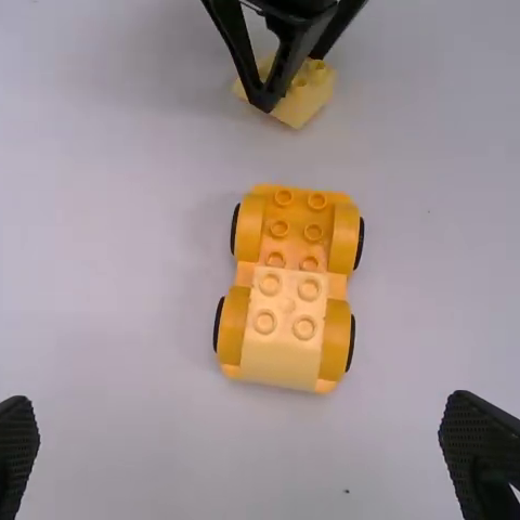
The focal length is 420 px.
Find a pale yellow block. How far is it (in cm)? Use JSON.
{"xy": [283, 340], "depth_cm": 16.8}
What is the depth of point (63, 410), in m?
0.205
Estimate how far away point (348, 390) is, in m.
0.198
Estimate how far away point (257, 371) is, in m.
0.173
